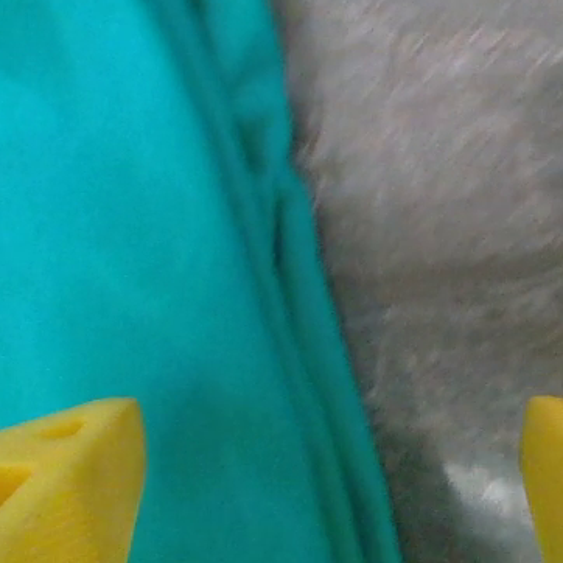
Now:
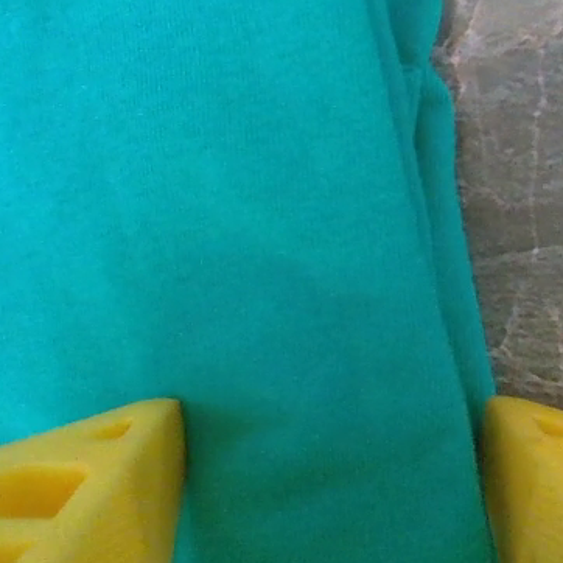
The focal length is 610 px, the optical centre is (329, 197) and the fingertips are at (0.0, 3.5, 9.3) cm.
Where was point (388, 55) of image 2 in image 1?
[231, 171]
